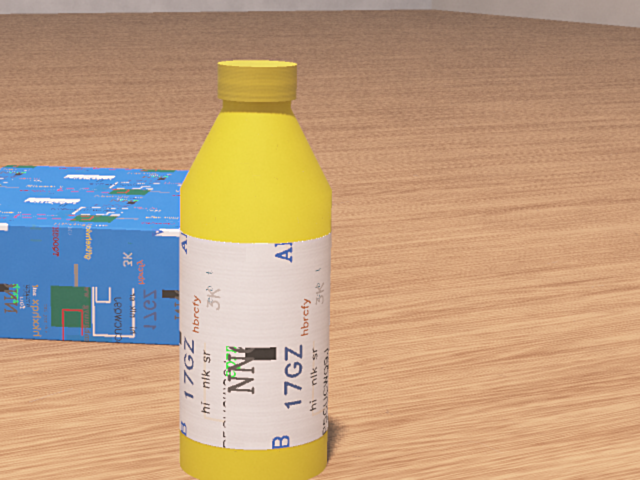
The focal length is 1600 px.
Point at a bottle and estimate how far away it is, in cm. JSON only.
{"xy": [255, 288], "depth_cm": 58.9}
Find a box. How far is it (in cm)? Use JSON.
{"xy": [90, 254], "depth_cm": 80.2}
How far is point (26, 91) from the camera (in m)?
2.046
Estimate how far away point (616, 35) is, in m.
3.442
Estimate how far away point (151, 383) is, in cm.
74.0
